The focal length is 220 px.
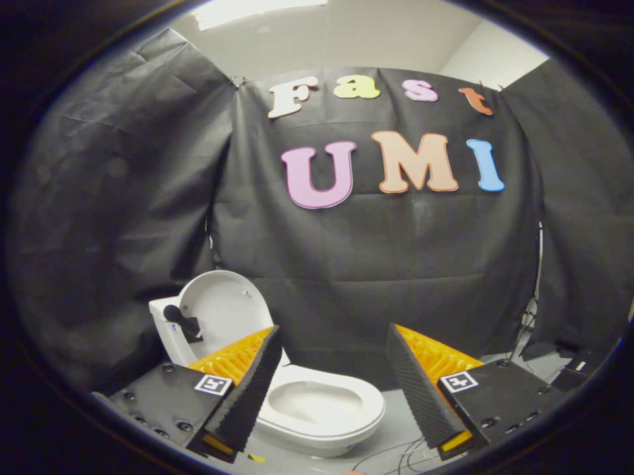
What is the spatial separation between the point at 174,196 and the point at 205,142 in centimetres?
35.0

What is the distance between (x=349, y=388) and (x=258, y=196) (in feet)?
2.899

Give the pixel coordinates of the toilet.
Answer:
(320, 412)

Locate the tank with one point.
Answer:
(170, 336)

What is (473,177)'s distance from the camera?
73.3cm

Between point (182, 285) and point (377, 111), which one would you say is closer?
point (182, 285)

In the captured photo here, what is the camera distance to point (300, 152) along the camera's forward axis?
86.0cm

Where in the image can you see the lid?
[221, 310]

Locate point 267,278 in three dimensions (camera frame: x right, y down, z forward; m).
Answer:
(-0.211, 0.195, 0.888)

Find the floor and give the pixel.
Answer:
(396, 422)

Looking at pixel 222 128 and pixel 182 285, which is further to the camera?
pixel 222 128

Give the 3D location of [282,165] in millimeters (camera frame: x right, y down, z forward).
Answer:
(-155, -358, 885)

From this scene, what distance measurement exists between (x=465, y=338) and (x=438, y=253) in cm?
51.7

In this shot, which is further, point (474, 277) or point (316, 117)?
point (316, 117)

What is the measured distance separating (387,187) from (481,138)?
62.5cm

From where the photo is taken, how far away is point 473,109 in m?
0.726

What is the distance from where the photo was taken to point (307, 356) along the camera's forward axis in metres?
0.841

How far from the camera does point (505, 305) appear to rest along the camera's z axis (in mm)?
689

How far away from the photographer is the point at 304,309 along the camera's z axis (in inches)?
33.54

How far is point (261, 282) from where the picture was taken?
0.890 meters

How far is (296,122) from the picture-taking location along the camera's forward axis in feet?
2.849
